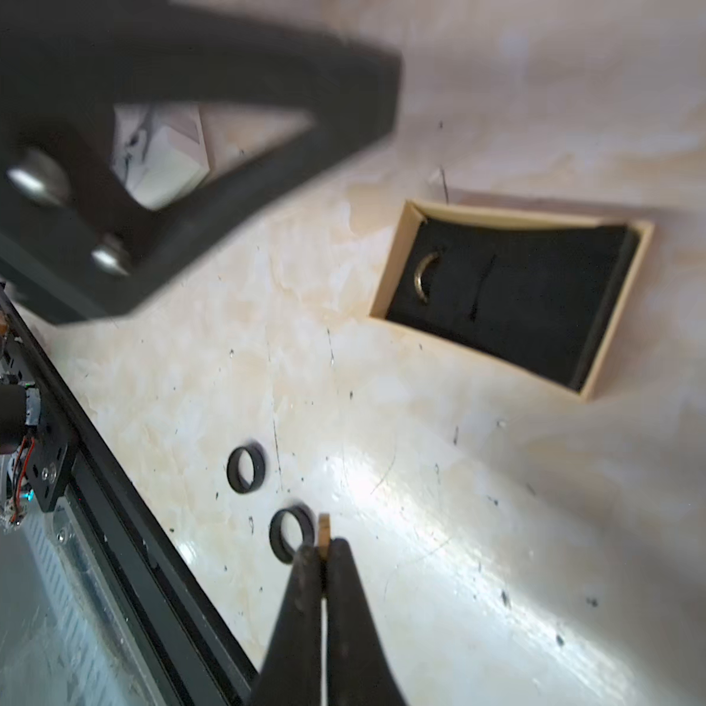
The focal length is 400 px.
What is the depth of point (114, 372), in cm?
32.9
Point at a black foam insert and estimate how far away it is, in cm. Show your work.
Position in the image: (522, 290)
Endpoints: (415, 237), (612, 312)
Apparent span = √((612 − 415)² + (312 − 237)²) = 211 px
Actual span ≈ 7.0 cm
Depth = focal length × actual span / apparent span = 400 × 7.0 / 211 = 13.3 cm
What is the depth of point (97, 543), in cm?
30.1
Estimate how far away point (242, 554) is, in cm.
21.3
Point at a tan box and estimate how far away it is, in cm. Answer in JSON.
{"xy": [502, 219], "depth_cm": 13.5}
